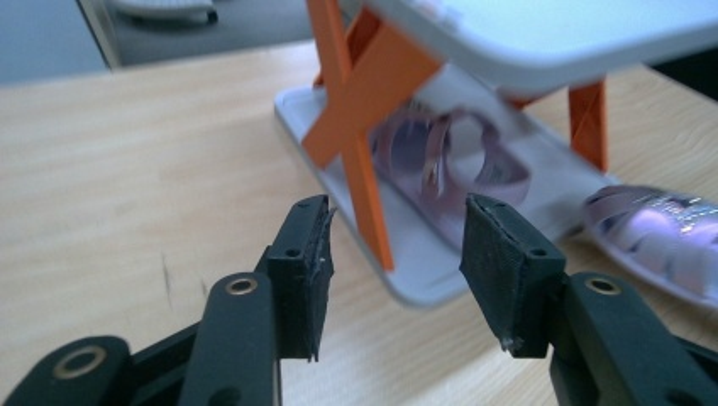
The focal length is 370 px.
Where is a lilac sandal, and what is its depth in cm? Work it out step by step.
Pixel: (651, 225)
Edges: (645, 280), (664, 192)
Span in pixels = √((664 − 645)² + (280 − 192)²) = 90 px
Physical span ≈ 5.9 cm
Distance from the camera = focal length × physical span / span in pixels = 370 × 5.9 / 90 = 24.3 cm
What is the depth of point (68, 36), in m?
1.176
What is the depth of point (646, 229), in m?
0.231
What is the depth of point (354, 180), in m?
0.237
